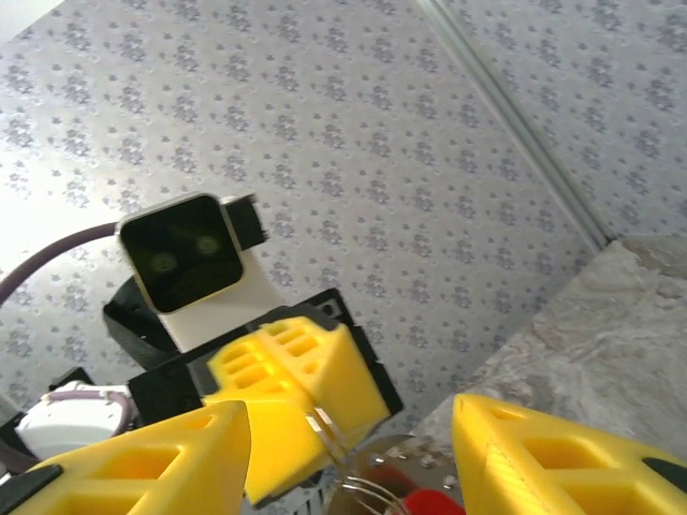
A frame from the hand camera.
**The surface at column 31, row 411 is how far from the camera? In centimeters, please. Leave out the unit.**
39.7

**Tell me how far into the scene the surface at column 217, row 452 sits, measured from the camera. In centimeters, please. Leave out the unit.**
7.4

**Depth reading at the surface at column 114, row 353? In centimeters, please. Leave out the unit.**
71.8

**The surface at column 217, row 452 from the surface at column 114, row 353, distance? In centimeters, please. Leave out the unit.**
75.7

